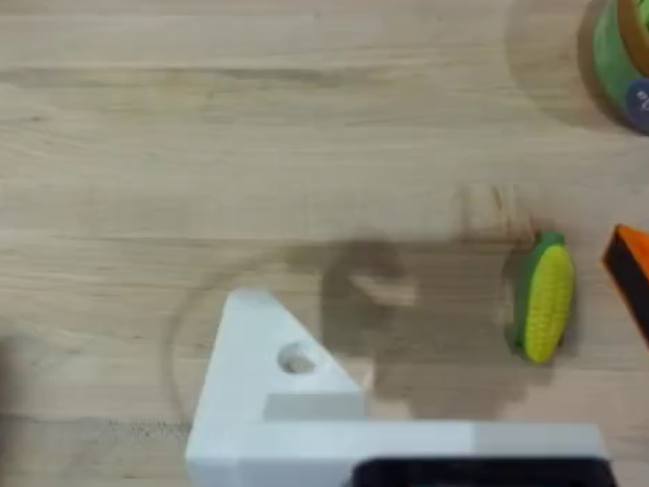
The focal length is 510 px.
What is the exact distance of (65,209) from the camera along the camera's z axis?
0.429 m

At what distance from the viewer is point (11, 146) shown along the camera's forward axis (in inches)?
17.55

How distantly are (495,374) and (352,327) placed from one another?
0.360ft

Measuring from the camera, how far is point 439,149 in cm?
40.2

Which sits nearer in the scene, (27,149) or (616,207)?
(616,207)

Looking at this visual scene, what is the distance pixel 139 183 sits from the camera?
427mm

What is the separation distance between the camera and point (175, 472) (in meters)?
0.377

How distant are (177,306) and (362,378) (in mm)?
152

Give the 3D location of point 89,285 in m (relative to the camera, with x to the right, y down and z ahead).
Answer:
(-0.183, 0.033, 0.413)

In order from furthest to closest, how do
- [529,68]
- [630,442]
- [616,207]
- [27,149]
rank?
[27,149], [529,68], [616,207], [630,442]

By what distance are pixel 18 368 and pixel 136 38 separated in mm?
285

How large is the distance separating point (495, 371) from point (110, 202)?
0.328 metres

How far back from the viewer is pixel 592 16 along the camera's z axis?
41.2 centimetres

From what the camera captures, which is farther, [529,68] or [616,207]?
[529,68]

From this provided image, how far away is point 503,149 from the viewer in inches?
15.58

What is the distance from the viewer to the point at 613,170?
38.1cm

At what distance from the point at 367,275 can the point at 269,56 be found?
20.5cm

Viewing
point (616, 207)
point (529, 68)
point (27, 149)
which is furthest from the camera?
point (27, 149)

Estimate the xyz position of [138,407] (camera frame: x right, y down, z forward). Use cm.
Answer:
(-13.8, 12.2, 39.0)

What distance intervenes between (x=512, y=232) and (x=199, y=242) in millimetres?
243

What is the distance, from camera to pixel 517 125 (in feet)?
1.308

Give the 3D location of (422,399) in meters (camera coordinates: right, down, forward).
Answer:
(0.071, 0.113, 0.365)

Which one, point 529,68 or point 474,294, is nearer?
point 474,294
